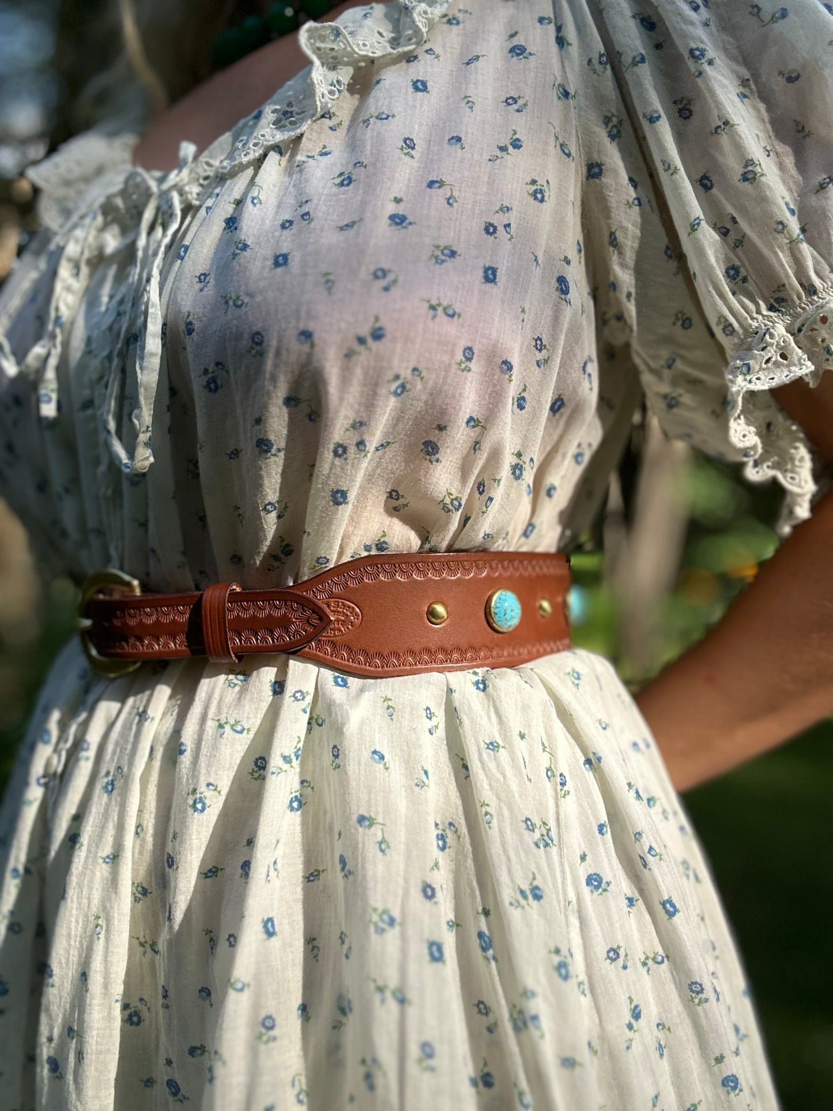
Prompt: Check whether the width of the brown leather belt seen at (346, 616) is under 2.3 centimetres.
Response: No

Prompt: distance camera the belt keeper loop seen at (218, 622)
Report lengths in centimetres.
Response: 49.9 centimetres

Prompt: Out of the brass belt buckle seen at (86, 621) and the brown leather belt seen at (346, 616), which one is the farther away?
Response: The brass belt buckle

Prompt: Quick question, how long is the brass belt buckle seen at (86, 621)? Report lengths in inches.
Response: 2.2 inches

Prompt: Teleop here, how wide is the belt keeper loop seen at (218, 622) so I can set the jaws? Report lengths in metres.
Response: 0.012 metres

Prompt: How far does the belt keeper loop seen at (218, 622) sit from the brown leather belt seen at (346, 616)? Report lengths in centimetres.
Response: 6.0 centimetres

